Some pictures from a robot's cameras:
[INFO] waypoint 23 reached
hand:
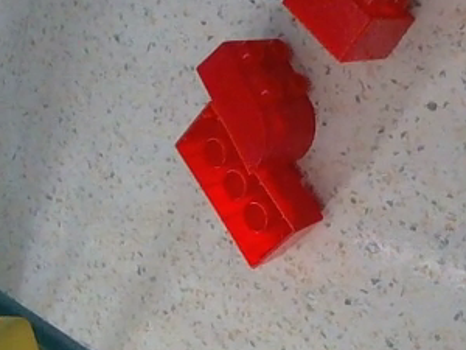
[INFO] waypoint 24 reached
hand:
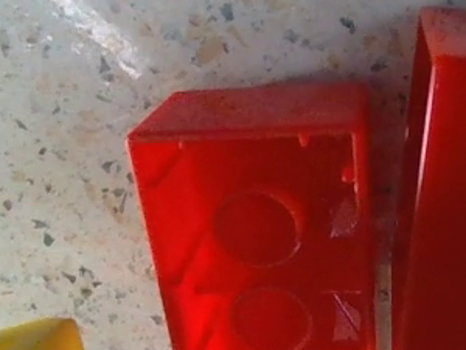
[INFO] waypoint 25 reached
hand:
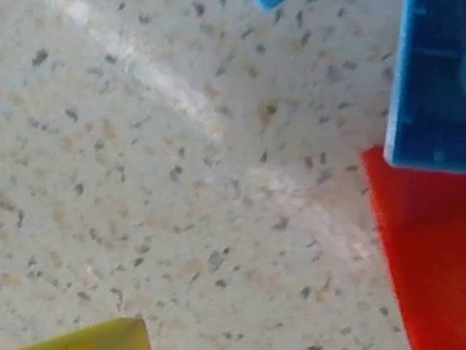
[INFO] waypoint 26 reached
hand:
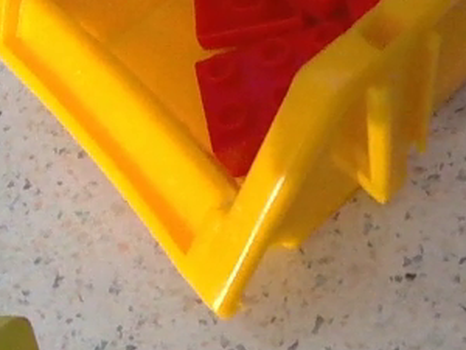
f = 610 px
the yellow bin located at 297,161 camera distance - 0.113 meters
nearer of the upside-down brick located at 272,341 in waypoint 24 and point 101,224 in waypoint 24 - the upside-down brick located at 272,341 in waypoint 24
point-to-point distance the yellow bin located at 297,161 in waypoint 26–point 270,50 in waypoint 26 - 0.071 meters
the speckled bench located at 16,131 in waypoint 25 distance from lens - 0.136 meters
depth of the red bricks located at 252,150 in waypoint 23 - 0.229 meters
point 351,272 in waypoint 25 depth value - 0.129 meters
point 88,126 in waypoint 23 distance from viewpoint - 0.352 meters
